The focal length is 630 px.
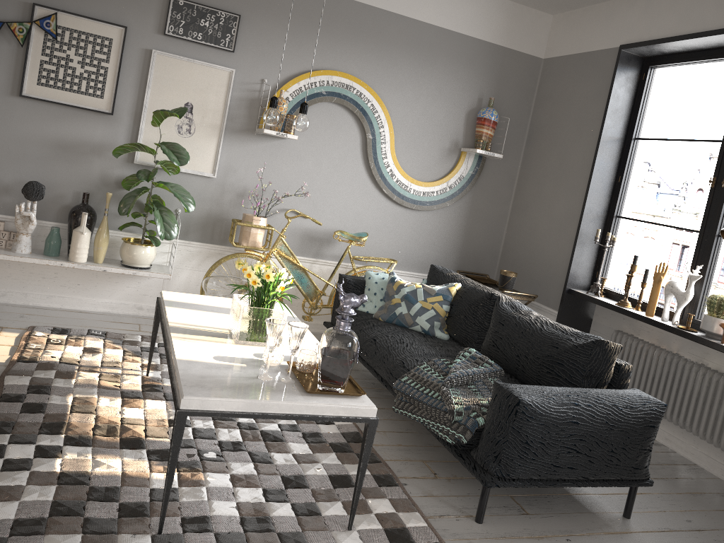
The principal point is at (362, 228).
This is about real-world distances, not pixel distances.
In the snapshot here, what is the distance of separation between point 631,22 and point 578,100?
0.68 m

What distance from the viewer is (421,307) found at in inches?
158

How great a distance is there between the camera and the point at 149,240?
446 cm

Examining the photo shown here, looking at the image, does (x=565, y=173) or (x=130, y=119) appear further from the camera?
(x=565, y=173)

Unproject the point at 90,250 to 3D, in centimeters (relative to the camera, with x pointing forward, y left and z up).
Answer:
(442, 192, -15)

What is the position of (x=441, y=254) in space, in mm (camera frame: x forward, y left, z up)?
(5413, -688, -226)

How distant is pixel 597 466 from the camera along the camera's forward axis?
2711 millimetres

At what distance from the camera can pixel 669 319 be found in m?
4.10

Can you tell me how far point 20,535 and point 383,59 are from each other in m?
3.97

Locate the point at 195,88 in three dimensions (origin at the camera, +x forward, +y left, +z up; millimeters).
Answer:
(4478, 1192, 1007)

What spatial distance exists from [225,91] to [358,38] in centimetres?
112

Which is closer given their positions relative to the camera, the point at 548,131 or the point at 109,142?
the point at 109,142

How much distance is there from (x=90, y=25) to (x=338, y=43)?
1753 millimetres

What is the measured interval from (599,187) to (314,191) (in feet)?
7.08

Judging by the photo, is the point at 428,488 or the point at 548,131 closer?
the point at 428,488

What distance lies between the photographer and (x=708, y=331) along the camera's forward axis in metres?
3.66

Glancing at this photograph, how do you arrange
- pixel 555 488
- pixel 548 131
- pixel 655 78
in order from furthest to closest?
pixel 548 131 > pixel 655 78 > pixel 555 488

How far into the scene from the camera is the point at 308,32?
15.5 feet

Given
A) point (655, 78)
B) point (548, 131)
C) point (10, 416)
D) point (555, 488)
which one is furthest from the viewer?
point (548, 131)

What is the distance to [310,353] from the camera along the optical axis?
2570 millimetres

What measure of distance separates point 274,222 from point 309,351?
7.86 feet

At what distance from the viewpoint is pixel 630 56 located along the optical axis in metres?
4.58

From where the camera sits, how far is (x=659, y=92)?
15.6ft
